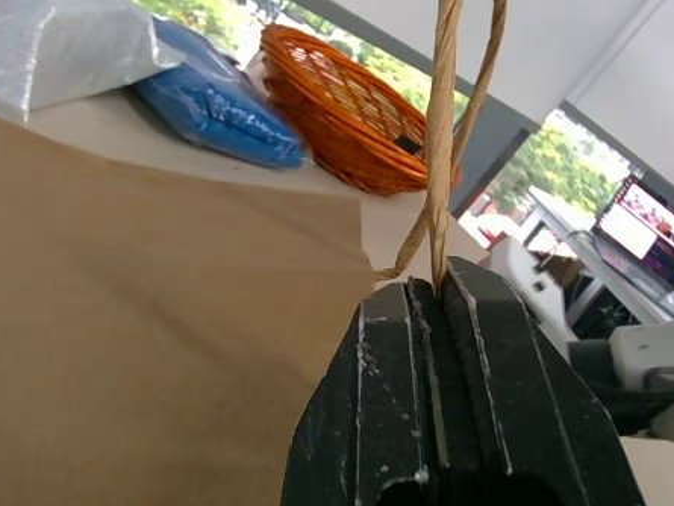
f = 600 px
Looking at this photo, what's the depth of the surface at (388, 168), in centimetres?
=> 58.8 centimetres.
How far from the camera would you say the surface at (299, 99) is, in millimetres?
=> 582 millimetres.
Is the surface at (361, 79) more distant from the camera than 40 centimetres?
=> Yes.
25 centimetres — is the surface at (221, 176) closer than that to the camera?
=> No.
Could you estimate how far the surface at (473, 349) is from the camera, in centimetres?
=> 6.7 centimetres.
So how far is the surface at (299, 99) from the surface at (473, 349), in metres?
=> 0.542 metres.
